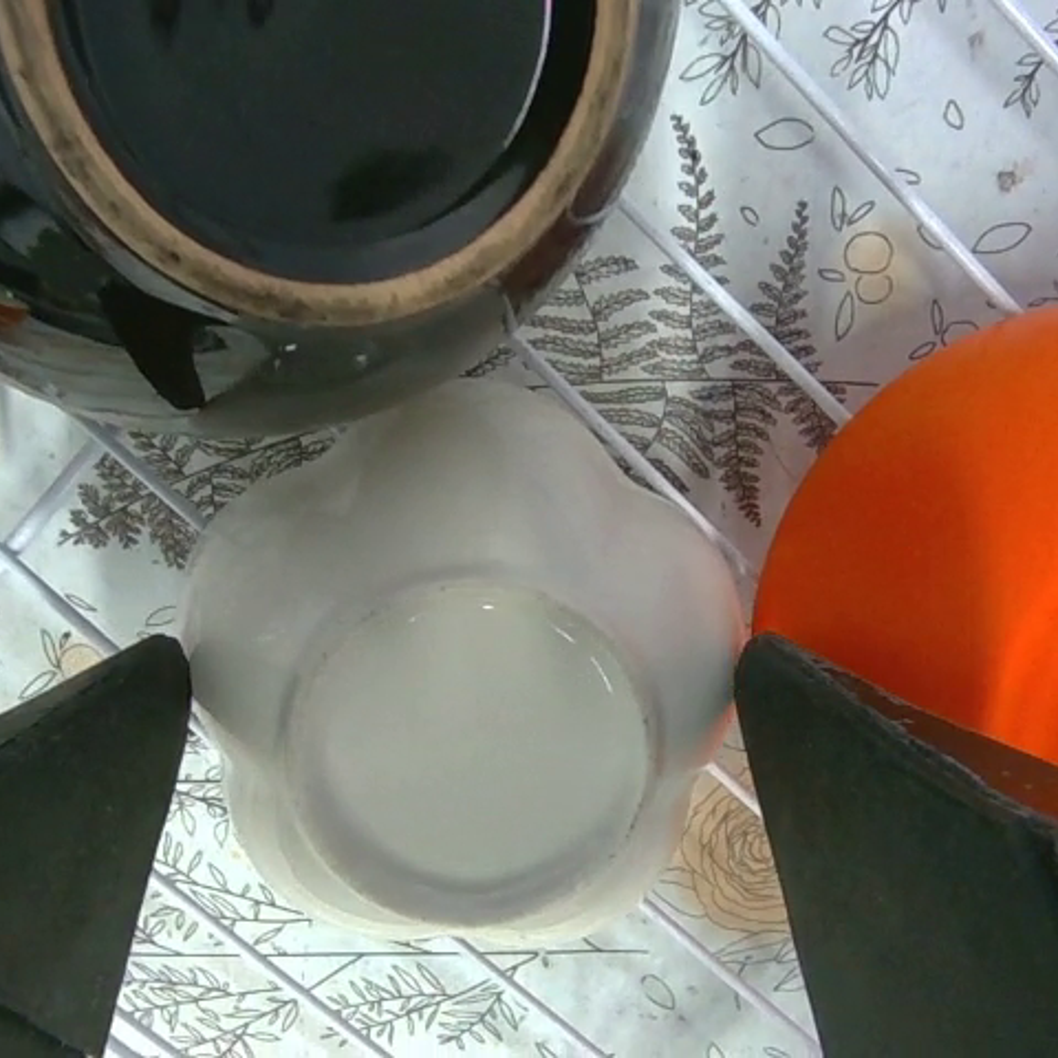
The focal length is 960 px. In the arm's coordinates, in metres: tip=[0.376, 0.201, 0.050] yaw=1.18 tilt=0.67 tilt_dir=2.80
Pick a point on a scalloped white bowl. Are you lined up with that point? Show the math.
Scalloped white bowl: at (461, 752)
Spot straight below the gripper: (462, 656)
Error right in the picture ≈ 0.001 m
Error up in the picture ≈ -0.005 m
Picture right, in the arm's axes = (cos(yaw), sin(yaw)) = (cos(1.18), sin(1.18)) = (0.381, 0.925)
Picture up, in the arm's axes = (-sin(yaw), cos(yaw)) = (-0.925, 0.381)
Move = error right * picture right + error up * picture up = 0.001 * (0.381, 0.925) + (-0.005) * (-0.925, 0.381) = (0.005, -0.001) m
New position = tip + move = (0.376, 0.201) + (0.005, -0.001) = (0.381, 0.200) m
Length of the move = sqrt(0.005^2 + (-0.001)^2) = 0.005 m
Lined up (within 0.02 m)? 0.005 < 0.02, so yes
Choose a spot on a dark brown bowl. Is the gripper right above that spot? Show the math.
Dark brown bowl: at (296, 133)
Spot straight below the gripper: (462, 656)
Error right in the picture ≈ -0.011 m
Error up in the picture ≈ 0.065 m
Picture right, in the arm's axes = (cos(yaw), sin(yaw)) = (cos(1.18), sin(1.18)) = (0.381, 0.925)
Picture up, in the arm's axes = (-sin(yaw), cos(yaw)) = (-0.925, 0.381)
Move = error right * picture right + error up * picture up = -0.011 * (0.381, 0.925) + 0.065 * (-0.925, 0.381) = (-0.064, 0.015) m
New position = tip + move = (0.376, 0.201) + (-0.064, 0.015) = (0.312, 0.216) m
Length of the move = sqrt((-0.064)^2 + 0.015^2) = 0.066 m
Lined up (within 0.02 m)? 0.066 >= 0.02, so no
